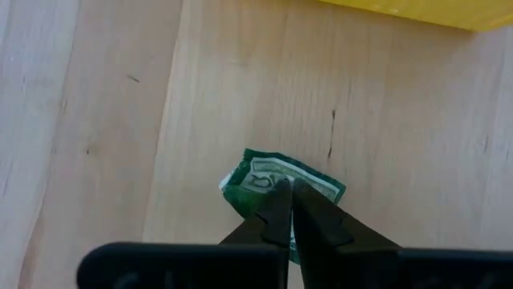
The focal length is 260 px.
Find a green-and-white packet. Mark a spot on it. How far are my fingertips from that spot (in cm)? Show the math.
Where the fingertips would meet: at (283, 192), depth ≈ 11.0 cm
Green-and-white packet: at (264, 168), depth ≈ 10.3 cm
Forward = object depth - fingertip depth = 10.3 - 11.0 = -0.7 cm
Right of the fingertips ≈ -0.8 cm
Down from the fingertips ≈ -1.1 cm
Total distance = sqrt(forward^2 + right^2 + down^2) = sqrt((-0.7)^2 + (-0.8)^2 + (-1.1)^2) = 1.5 cm
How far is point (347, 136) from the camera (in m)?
0.102
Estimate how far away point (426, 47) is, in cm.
10.1
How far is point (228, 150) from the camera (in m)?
0.104
